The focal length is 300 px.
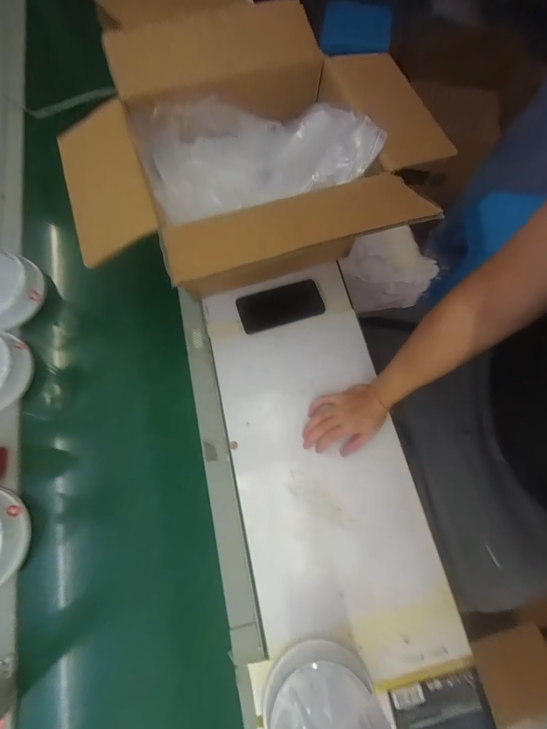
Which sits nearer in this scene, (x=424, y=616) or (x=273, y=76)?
(x=424, y=616)

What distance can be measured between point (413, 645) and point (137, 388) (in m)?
0.750

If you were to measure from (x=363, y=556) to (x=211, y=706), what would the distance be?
497 millimetres

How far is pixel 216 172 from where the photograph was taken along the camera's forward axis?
482mm

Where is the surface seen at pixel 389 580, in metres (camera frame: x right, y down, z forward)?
(0.188, 0.349, 0.485)

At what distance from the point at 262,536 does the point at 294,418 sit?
198 mm

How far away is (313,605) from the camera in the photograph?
46.0 centimetres

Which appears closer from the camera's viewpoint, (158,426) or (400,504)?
(400,504)

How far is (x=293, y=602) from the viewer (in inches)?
18.06

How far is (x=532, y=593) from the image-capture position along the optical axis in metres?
0.469

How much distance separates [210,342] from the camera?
56.6cm

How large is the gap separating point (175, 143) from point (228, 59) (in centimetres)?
25.3

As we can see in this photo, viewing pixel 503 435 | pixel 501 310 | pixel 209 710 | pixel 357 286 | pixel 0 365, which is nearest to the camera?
pixel 501 310

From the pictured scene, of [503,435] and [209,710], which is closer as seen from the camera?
[503,435]

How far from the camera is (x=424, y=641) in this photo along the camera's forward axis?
451 mm

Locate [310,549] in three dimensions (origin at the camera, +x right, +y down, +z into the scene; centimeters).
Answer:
(6.1, 30.2, 49.1)

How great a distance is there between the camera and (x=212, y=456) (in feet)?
1.697

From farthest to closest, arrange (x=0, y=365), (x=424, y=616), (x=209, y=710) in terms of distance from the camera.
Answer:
(x=209, y=710) → (x=0, y=365) → (x=424, y=616)

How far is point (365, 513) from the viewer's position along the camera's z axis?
0.521m

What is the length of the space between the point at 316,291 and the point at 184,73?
62.1cm

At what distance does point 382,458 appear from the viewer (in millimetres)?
539

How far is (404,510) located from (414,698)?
0.242m

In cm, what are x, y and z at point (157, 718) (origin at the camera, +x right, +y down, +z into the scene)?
(-22.9, 70.3, 59.6)
